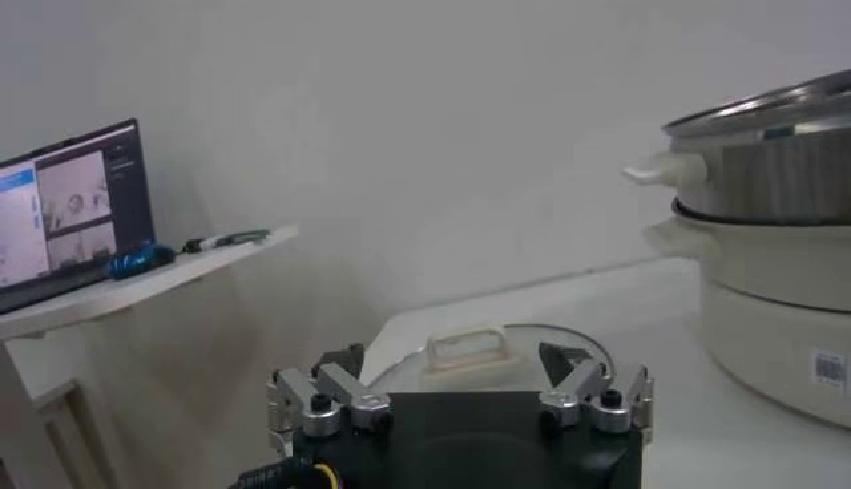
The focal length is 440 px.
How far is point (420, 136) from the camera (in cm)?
72.7
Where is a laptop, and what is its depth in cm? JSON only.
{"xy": [75, 203], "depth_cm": 75.8}
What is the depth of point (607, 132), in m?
0.671
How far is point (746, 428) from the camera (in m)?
0.314
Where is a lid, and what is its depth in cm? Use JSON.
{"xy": [512, 356], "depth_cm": 45.5}
